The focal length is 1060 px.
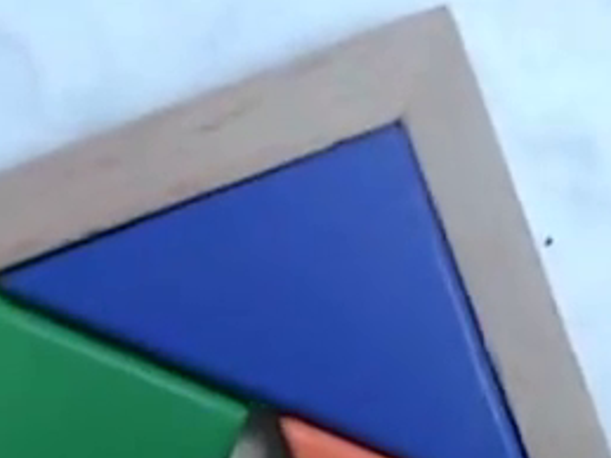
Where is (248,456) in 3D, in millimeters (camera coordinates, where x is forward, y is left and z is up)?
(123, 7, -27)

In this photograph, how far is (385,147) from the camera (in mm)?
120

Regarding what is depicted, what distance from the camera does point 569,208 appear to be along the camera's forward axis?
0.13 meters

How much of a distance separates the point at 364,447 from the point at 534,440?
0.065 feet

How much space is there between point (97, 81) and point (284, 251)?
0.03 m

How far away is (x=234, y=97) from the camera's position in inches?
4.68

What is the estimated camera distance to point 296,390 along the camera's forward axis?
0.389 ft

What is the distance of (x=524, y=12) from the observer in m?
0.13

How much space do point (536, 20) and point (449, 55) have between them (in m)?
0.02

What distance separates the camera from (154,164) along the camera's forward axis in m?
0.12

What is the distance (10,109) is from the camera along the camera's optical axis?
0.414 feet

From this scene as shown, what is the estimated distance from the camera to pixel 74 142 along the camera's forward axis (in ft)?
0.42

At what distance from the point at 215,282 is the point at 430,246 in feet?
0.08

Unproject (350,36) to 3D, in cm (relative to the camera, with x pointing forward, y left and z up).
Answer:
(12.9, -0.5, 2.3)
